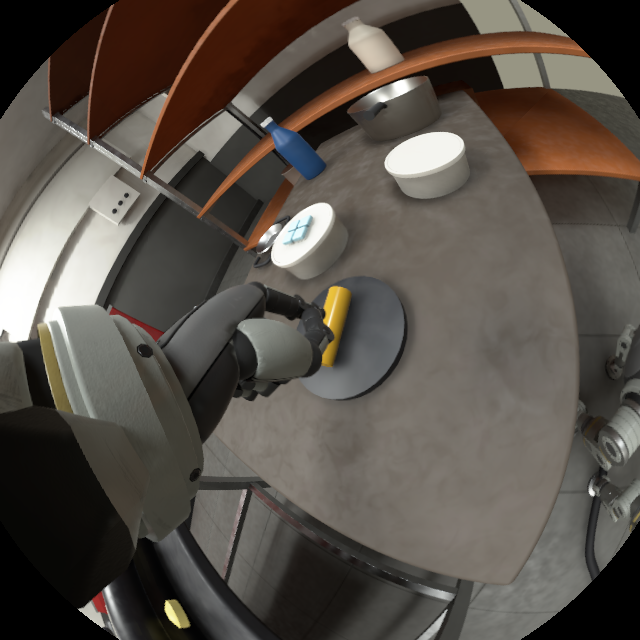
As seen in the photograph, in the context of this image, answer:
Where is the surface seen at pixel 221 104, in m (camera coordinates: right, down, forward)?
(-0.902, -1.974, 1.271)

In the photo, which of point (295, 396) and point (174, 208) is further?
point (174, 208)

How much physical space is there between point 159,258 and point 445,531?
3.295 m

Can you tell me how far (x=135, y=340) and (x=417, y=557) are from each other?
11.54 inches

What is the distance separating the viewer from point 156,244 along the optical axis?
2.312 m

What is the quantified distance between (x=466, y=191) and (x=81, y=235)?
11.250ft

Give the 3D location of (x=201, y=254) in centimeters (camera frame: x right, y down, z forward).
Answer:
(-166.8, -92.2, 281.6)

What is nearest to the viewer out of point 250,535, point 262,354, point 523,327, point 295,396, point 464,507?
point 262,354

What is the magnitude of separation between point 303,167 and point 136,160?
3.254m

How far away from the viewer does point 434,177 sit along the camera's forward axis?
27.2 centimetres

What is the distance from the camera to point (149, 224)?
2.200 m

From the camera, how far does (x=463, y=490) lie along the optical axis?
0.143 m

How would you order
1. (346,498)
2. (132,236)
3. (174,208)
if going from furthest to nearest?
1. (174,208)
2. (132,236)
3. (346,498)

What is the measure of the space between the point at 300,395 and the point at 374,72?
1.247 m

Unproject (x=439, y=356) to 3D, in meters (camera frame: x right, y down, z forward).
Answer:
(0.130, 0.040, 0.222)

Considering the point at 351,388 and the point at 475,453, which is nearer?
the point at 475,453

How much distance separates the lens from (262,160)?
8.501 ft

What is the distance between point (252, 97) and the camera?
1639 mm

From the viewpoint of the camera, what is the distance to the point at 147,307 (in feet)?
7.484

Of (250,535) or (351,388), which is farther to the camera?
(250,535)

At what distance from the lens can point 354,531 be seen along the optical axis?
7.13 inches

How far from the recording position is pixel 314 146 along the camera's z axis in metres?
2.237

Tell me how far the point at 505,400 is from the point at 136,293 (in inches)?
125.53
